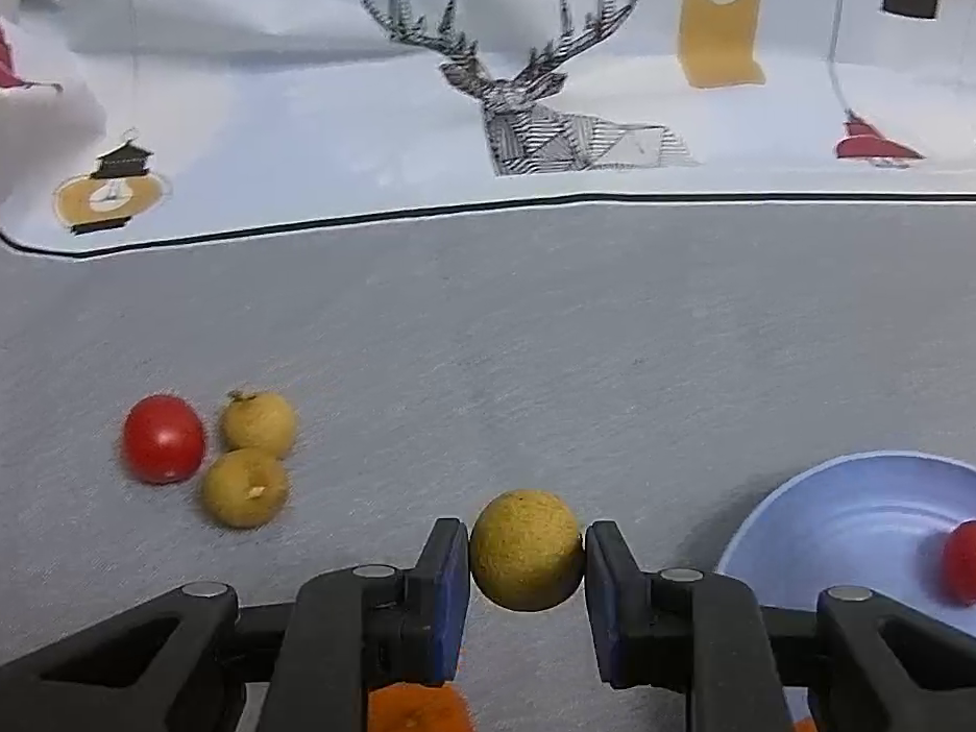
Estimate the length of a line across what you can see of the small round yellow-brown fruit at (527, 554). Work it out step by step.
True size ≈ 2.4 cm
Edges: (527, 489), (527, 612)
Apparent size = 612 − 489 = 123 px
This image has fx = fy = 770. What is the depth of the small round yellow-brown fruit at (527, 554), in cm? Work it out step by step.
Depth = focal length × true size ÷ apparent size = 770 × 2.4 ÷ 123 = 15.0 cm
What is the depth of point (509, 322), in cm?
33.8
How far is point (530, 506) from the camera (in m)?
0.148
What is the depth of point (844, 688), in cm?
8.0
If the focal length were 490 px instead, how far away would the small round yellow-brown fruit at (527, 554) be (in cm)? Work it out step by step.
Depth = focal length × true size ÷ apparent size = 490 × 2.4 ÷ 123 = 9.6 cm
